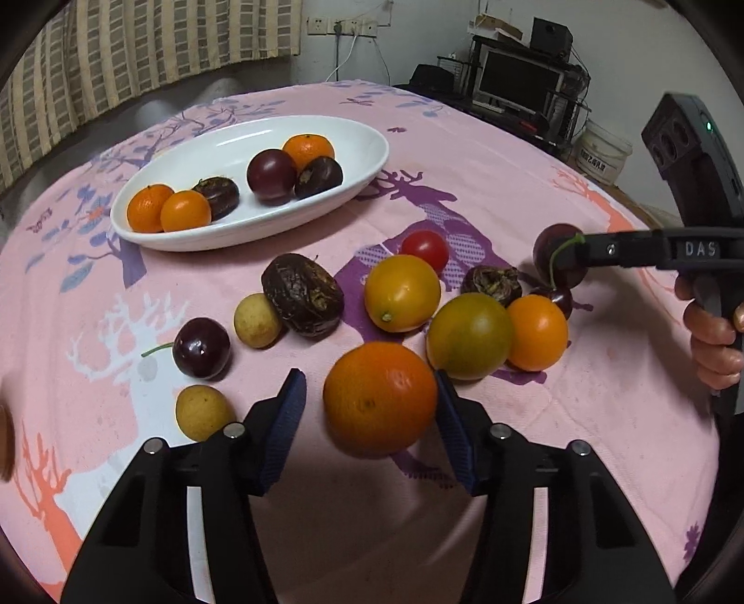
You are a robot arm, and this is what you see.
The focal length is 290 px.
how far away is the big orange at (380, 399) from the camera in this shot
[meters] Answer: The depth is 0.091 m.
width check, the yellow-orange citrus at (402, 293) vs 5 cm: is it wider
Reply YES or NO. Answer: NO
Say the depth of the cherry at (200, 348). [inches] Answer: It's about 4.3 in away.
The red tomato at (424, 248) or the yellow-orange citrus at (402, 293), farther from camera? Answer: The red tomato, by depth.
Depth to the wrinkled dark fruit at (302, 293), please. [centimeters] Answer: Somewhere near 11.9 cm.
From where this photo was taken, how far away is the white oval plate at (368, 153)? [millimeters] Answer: About 239 mm from the camera.
